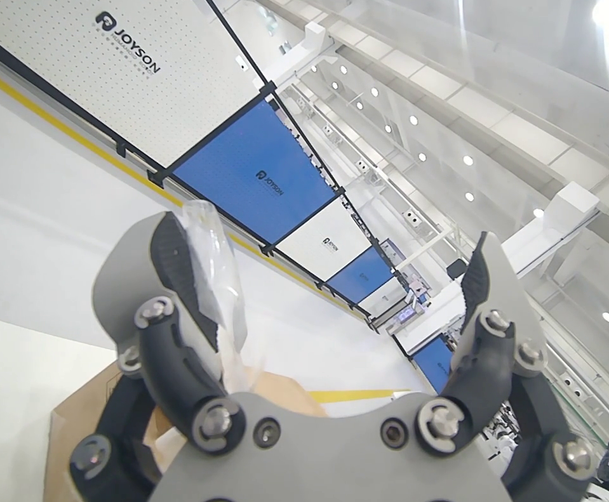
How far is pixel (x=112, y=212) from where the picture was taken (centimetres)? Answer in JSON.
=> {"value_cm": 171.9}
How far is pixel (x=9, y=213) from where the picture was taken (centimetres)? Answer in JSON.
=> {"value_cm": 119.1}
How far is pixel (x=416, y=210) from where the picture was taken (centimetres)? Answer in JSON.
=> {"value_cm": 1140.4}
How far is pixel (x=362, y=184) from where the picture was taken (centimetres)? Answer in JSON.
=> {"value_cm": 1221.6}
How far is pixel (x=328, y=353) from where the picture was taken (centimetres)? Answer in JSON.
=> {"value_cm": 315.2}
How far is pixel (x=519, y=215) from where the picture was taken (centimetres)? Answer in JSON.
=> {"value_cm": 930.5}
